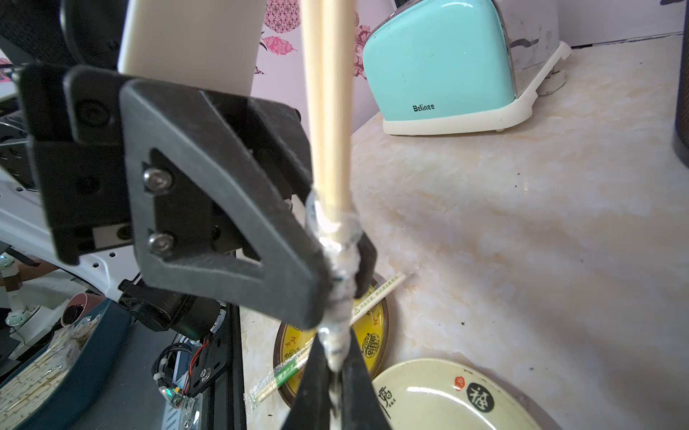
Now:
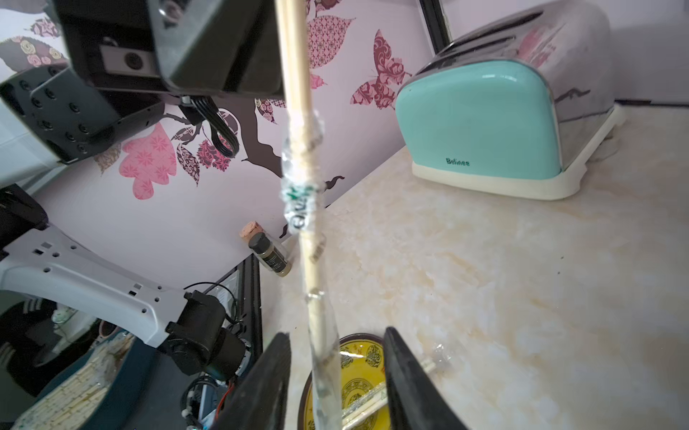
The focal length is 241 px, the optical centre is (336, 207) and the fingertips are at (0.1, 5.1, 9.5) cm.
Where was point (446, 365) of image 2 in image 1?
[416, 279]
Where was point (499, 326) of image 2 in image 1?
[464, 238]
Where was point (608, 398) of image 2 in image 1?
[557, 272]
